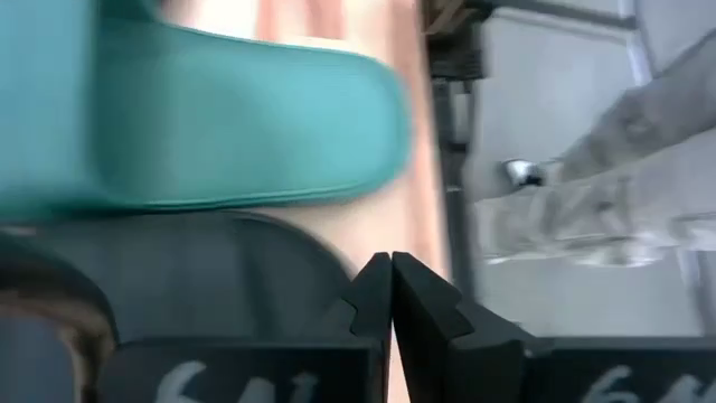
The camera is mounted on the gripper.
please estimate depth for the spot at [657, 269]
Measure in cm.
136.8 centimetres
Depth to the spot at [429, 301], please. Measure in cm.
7.2 centimetres
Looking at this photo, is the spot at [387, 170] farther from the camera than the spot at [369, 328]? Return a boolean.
True
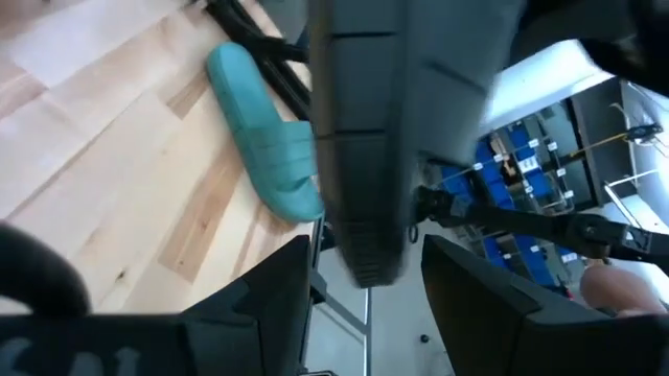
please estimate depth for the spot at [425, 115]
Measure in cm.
9.2 centimetres
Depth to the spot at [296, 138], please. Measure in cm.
43.9 centimetres
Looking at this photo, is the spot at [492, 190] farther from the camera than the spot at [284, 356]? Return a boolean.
True
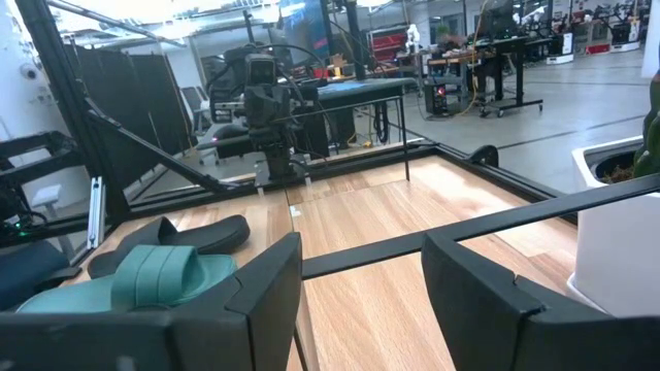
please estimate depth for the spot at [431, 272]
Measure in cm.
9.7 centimetres
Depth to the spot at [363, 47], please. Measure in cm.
165.7 centimetres
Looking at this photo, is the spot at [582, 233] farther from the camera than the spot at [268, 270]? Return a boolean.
True
